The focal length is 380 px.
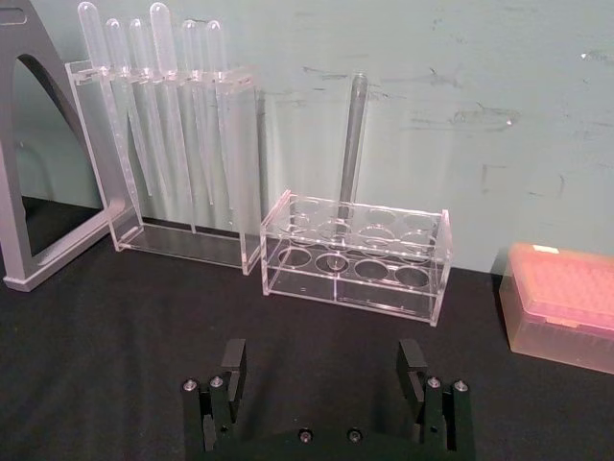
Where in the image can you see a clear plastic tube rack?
(356,254)

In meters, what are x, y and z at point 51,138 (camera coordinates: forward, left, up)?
(0.448, 0.303, 0.110)

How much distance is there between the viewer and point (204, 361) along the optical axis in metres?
0.28

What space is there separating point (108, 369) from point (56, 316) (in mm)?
86

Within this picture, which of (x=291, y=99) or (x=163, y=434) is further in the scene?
(x=291, y=99)

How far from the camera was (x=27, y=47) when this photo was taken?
31.1 cm

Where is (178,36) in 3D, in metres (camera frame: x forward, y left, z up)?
(0.293, 0.098, 0.152)

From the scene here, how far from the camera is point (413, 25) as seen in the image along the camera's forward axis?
0.29m

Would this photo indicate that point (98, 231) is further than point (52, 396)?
Yes

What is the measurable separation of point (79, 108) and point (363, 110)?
0.25m

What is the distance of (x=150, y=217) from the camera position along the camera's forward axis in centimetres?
45.6

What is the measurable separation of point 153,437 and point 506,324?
279 mm

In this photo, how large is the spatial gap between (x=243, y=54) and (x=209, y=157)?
4.12 inches

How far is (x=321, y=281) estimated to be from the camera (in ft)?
1.16

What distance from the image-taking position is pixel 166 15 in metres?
0.28

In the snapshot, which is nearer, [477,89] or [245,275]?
[477,89]

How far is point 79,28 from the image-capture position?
14.54 inches

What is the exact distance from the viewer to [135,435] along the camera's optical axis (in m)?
0.23
